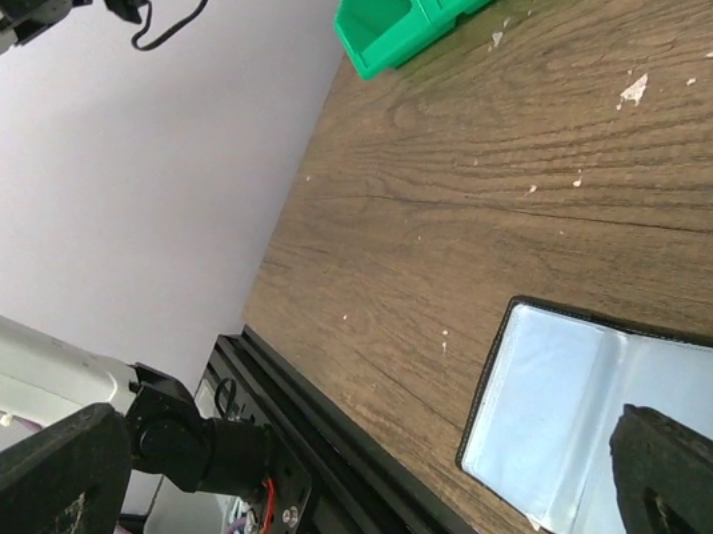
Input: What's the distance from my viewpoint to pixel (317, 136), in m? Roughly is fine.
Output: 0.69 m.
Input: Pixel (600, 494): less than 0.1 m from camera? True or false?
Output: False.
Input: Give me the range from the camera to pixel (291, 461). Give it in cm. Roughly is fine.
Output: 44 cm.
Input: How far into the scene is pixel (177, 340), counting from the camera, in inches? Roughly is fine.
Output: 29 in.
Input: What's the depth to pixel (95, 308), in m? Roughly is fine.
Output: 0.69 m.
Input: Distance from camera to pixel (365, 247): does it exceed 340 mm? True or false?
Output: True.
